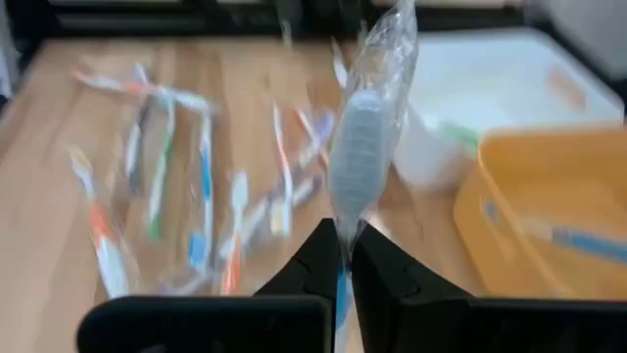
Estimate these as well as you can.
> Depth of point (539, 40) from the viewer (cm)?
Roughly 34.1 cm.
> Distance of point (518, 278) from the lens (cm)?
It's 20.8 cm away.
> Is point (486, 102) or is point (494, 191) the farther one from the camera?
Point (486, 102) is further.
> I need to know which is nearer the camera, point (33, 258) or point (156, 124).
It looks like point (33, 258) is nearer.
